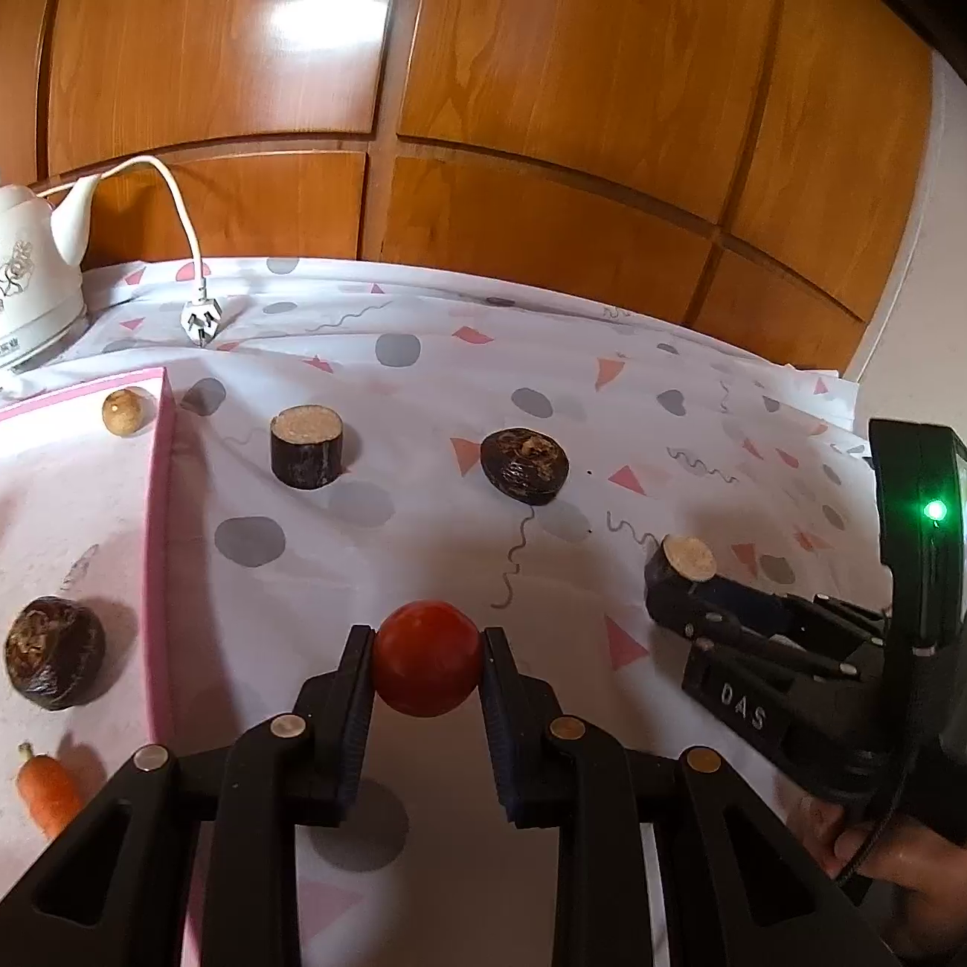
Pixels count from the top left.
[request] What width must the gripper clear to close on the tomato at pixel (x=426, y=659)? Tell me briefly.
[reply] Just about 3 cm.
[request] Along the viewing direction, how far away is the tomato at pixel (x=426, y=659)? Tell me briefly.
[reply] It's roughly 10 cm from the lens.
